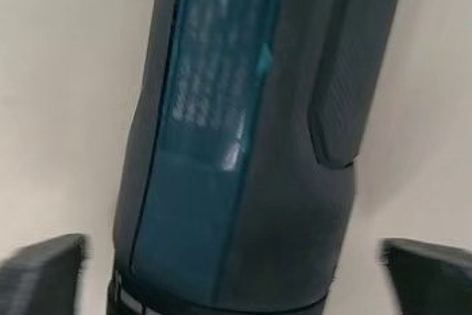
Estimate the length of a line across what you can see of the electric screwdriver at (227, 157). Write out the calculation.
Physical span ≈ 3.7 cm
Edges: (128, 135), (355, 187)
Span in the image = √((355 - 128)² + (187 - 135)²) = 233 px
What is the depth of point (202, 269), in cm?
8.2
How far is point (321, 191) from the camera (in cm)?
8.1
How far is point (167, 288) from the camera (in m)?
0.085
